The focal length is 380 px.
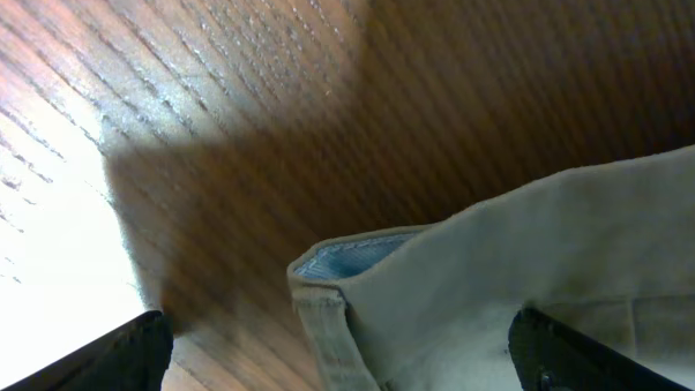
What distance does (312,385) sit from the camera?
0.11 metres

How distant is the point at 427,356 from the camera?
9.4 cm

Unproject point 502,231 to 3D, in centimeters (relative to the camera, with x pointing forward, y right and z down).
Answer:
(8.4, 3.5, 0.8)

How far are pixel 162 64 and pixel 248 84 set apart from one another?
17 millimetres

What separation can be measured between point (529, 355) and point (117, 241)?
0.331 ft

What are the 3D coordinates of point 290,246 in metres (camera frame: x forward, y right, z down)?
(0.095, -0.014, 0.013)

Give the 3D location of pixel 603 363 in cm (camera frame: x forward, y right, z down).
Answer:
(6.6, 4.5, 3.0)

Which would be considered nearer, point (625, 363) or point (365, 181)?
point (625, 363)

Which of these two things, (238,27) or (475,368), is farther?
(475,368)

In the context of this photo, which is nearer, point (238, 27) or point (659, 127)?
point (238, 27)

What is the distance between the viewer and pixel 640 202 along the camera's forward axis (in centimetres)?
8.4

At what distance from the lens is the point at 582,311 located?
0.10 m

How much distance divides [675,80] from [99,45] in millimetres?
133

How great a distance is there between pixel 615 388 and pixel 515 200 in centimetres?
3.8

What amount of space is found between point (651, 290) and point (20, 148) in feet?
0.49

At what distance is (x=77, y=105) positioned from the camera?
75mm

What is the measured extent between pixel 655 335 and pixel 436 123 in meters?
0.08

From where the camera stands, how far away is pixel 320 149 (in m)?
0.09

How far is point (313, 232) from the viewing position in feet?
0.31

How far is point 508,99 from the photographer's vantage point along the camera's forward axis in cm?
9.0

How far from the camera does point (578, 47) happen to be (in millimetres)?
88
